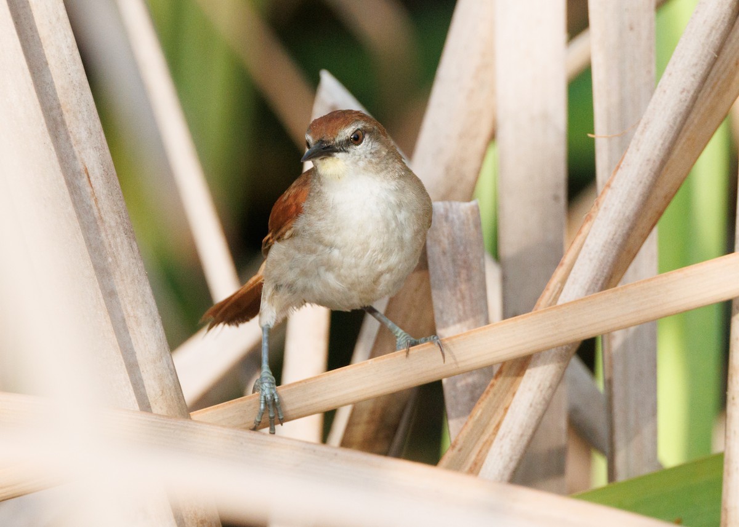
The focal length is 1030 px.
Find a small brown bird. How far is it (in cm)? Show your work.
Pixel: (336, 236)
Edges: (254, 427), (389, 139)
Apparent size = √((389 - 254)² + (427 - 139)²) = 318 px
True size ≈ 10.0 cm
Distance from the camera = focal length · true size / apparent size = 1030 · 10.0 / 318 = 32.4 cm
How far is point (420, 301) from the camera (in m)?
0.350
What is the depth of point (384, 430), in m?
0.345
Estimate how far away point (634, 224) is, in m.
0.264
